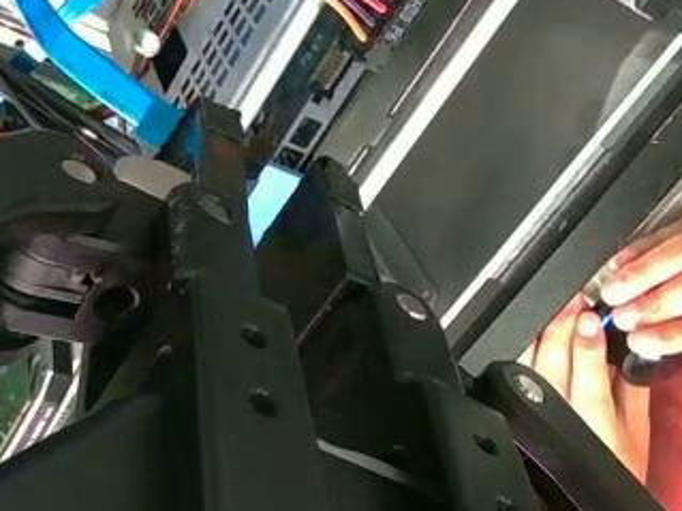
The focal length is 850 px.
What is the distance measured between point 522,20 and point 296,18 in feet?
0.361

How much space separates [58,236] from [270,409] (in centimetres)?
4.0

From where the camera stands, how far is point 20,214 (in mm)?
97

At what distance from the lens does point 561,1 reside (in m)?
0.269

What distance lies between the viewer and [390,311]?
127 millimetres

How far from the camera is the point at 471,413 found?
10.5 cm

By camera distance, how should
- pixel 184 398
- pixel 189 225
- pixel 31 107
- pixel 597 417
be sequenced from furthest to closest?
pixel 597 417
pixel 31 107
pixel 189 225
pixel 184 398

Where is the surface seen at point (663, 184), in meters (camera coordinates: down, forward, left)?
(-0.018, 0.231, -0.081)

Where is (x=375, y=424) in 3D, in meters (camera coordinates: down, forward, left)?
(0.022, 0.112, -0.004)

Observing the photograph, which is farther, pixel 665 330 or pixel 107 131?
pixel 665 330

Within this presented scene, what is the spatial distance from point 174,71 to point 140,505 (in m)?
0.200

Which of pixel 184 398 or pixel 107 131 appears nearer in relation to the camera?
pixel 184 398

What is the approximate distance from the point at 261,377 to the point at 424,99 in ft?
0.458

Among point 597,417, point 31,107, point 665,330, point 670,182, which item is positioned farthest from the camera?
point 597,417

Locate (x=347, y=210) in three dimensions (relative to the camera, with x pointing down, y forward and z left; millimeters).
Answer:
(-8, 153, -1)

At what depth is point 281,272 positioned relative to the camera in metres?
0.155

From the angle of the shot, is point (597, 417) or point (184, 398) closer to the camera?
point (184, 398)

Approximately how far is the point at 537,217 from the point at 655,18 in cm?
5.6

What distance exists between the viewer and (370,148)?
21.9 centimetres

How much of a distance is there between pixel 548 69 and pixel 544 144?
2.8cm

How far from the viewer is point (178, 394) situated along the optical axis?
0.279 ft

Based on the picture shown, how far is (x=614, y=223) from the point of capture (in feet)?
0.767

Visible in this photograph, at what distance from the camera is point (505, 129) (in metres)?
0.271
